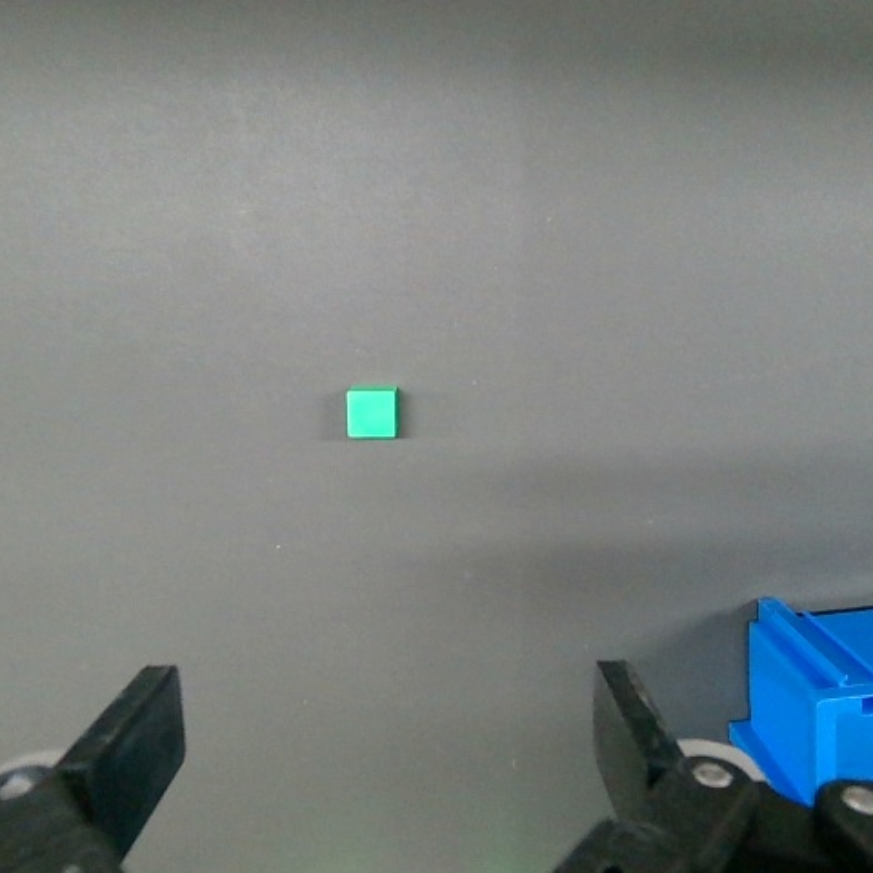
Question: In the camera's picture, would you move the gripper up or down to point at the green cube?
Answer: up

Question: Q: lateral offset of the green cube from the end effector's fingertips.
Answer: 1.5 inches left

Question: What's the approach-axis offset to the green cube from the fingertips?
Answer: around 14.8 inches

